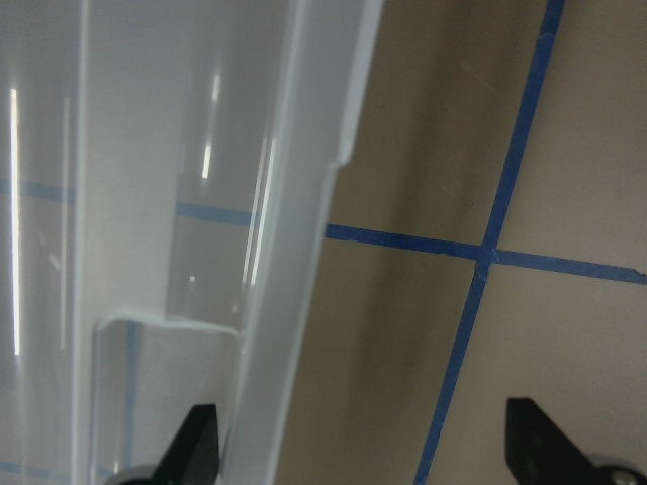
Could you figure out which of the spot at pixel (362, 285) and the spot at pixel (411, 40) is farther away?
the spot at pixel (362, 285)
what is distance of the spot at pixel (2, 236) to the camera
Report lengths in m.
0.311 m
Need depth of the spot at pixel (120, 44) from the camera. Report lengths in m.
0.271 m
